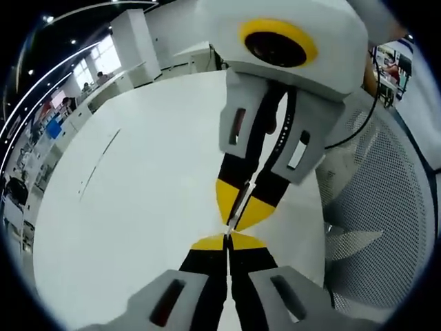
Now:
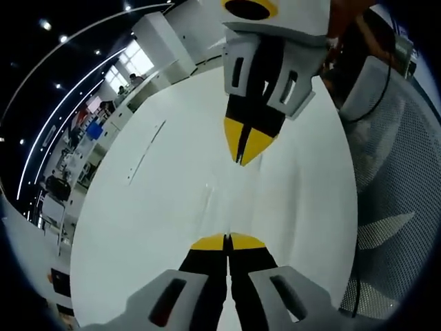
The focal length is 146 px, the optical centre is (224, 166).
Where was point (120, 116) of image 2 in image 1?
[79, 116]
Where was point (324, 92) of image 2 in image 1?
hidden
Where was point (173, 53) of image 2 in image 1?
[142, 55]
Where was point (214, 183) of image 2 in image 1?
[170, 211]
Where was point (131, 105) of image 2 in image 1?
[91, 104]
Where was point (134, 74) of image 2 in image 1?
[101, 72]
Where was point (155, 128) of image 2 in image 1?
[109, 137]
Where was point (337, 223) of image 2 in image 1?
[309, 254]
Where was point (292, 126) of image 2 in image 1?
hidden
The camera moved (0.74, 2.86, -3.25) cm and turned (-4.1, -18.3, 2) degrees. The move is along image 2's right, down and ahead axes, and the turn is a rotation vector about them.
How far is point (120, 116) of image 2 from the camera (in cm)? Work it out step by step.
Match in image 1: (79, 116)
Lens distortion: too large to triangulate
Estimated depth ≈ 185.7 cm
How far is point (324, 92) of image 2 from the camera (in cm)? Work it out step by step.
Match in image 1: hidden, so can't triangulate
Estimated depth ≈ 29.2 cm
